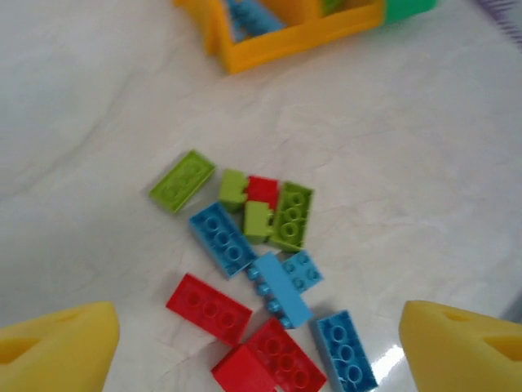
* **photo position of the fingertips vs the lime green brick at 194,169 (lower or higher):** lower
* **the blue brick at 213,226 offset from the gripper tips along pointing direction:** 0.180m
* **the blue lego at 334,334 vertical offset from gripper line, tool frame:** down 0.155m
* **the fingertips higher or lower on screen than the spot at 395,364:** higher
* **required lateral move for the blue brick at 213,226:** left
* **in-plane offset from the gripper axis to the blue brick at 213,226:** left 0.039m, then down 0.078m
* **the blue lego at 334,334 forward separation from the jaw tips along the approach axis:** 0.127m
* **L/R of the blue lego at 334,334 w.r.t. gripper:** right
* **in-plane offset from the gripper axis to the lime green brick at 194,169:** left 0.061m, then down 0.042m
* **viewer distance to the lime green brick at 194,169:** 0.316m
